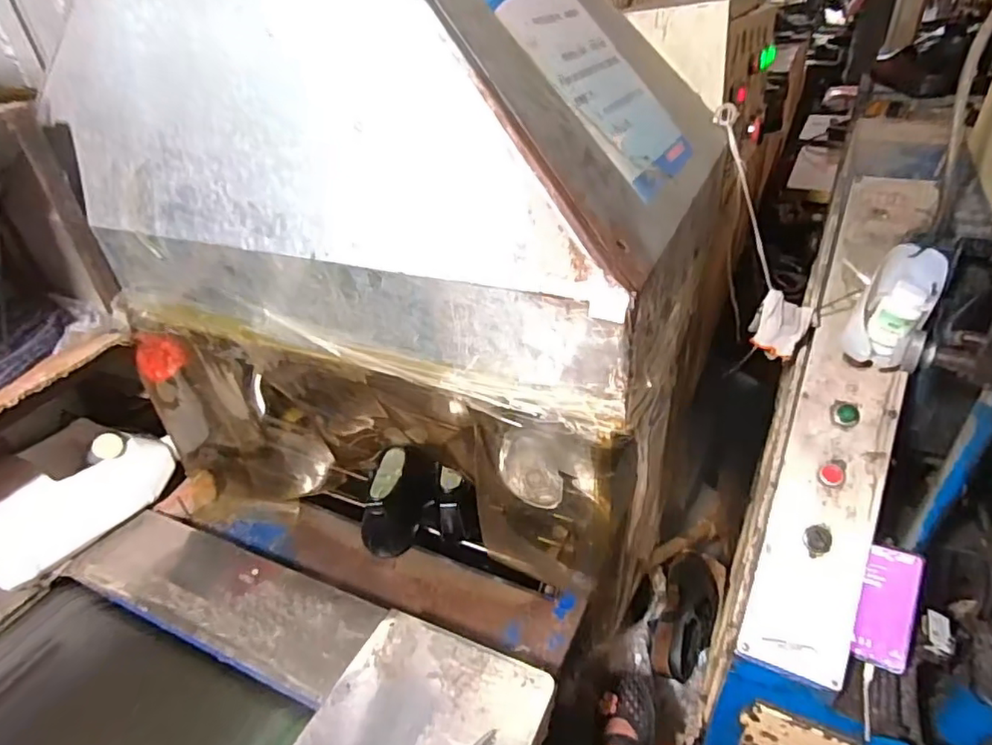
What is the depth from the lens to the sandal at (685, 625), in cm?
111.2
